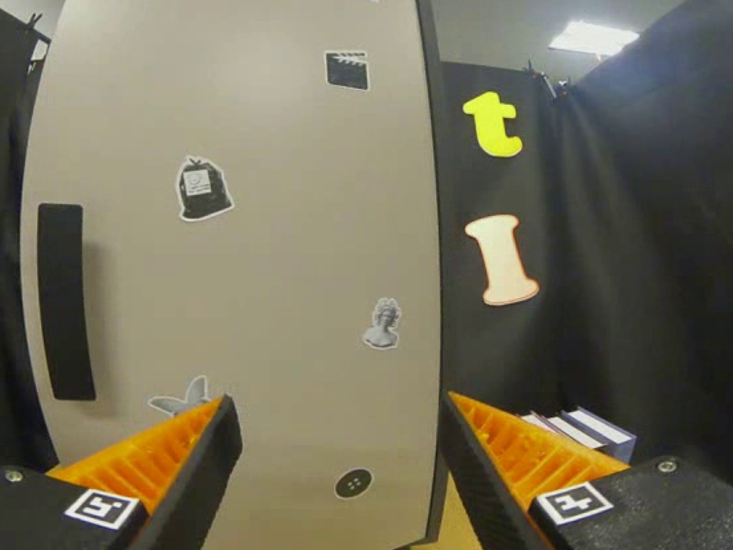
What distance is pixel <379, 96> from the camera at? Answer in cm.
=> 43.3 cm
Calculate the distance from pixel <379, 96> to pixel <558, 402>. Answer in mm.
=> 1211 mm
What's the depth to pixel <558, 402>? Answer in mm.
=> 1221 mm
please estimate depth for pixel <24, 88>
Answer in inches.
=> 40.6 in
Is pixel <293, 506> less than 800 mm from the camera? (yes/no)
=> Yes
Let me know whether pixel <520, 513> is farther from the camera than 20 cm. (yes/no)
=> No
